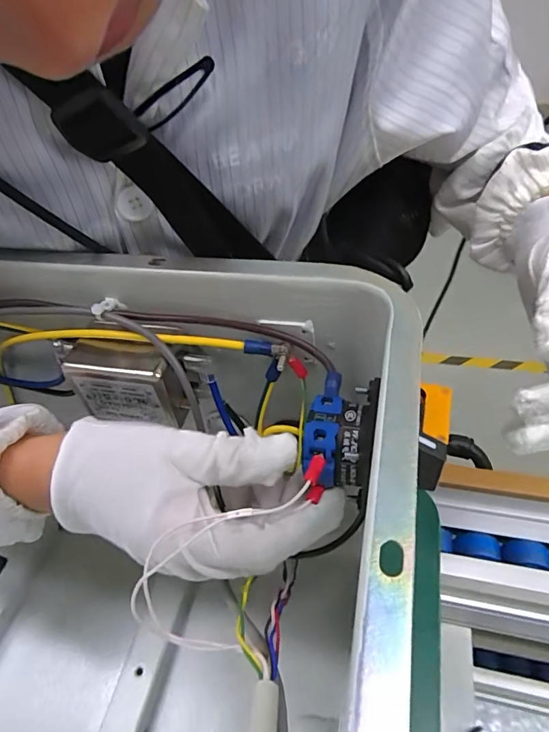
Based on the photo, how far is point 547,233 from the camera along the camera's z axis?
23.4 cm

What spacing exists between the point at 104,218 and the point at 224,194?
6.7 centimetres

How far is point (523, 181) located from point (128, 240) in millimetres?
238

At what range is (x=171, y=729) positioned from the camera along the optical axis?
0.960ft

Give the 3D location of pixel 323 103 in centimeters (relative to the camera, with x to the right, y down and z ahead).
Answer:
(2.4, -13.1, 23.1)

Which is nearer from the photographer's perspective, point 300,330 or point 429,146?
point 300,330

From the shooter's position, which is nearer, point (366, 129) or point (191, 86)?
point (191, 86)

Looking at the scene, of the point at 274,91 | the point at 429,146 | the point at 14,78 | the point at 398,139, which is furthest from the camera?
the point at 429,146

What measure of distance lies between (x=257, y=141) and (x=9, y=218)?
0.133 m

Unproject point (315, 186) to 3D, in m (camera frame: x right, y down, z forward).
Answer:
(0.024, -0.105, 0.270)

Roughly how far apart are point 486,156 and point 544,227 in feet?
0.314

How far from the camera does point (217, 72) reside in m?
0.209

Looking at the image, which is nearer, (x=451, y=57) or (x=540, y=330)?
(x=540, y=330)

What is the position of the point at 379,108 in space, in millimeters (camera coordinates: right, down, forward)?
(57, -138, 249)

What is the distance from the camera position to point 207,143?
0.232 metres

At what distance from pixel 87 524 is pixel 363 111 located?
0.260 meters

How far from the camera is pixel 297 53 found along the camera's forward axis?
0.211 m

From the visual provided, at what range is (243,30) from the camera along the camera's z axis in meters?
0.202

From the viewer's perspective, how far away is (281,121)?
0.754 ft

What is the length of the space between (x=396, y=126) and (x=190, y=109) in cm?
11.2

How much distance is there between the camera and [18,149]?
0.212 metres

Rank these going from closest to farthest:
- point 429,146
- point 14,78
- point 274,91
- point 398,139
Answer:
point 14,78, point 274,91, point 398,139, point 429,146

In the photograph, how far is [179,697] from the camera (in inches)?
11.94
